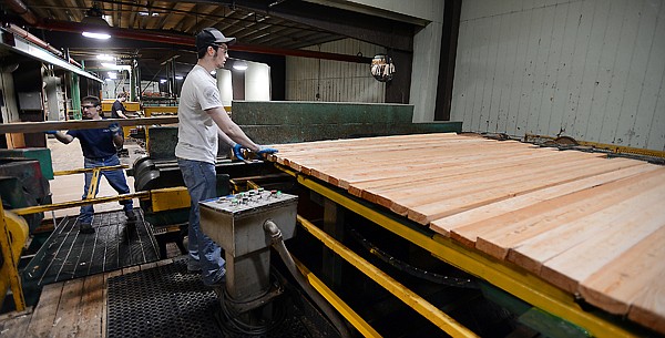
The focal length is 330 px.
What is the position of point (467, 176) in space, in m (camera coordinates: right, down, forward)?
(0.75, 0.04, 1.86)

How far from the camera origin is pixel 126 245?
369 centimetres

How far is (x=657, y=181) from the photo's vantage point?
1964mm

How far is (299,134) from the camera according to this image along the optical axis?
357cm

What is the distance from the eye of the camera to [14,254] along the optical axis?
235 cm

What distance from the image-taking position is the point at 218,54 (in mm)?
2350

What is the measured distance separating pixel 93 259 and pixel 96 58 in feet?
45.7

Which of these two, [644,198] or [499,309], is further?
[499,309]

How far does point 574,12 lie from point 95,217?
24.3 feet

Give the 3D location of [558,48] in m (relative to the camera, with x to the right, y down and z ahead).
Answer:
(3.50, -1.87, 5.14)

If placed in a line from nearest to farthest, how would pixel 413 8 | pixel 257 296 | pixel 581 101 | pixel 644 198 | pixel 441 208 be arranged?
pixel 441 208
pixel 644 198
pixel 257 296
pixel 581 101
pixel 413 8

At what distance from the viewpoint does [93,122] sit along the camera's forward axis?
8.18 ft

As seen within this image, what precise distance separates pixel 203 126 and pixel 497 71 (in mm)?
5513

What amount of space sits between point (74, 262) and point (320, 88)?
9.01m

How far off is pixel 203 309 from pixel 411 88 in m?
5.82

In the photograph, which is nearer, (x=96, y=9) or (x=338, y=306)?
(x=338, y=306)

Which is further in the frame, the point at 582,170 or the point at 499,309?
the point at 499,309

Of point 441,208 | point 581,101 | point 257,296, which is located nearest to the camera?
point 441,208

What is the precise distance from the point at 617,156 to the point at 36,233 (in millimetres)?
6232

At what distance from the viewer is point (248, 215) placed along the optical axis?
1.80m

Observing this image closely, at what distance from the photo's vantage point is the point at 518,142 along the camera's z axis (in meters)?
3.67

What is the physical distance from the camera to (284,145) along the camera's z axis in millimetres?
2879

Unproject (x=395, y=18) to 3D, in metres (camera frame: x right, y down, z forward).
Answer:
(1.14, -2.75, 6.06)
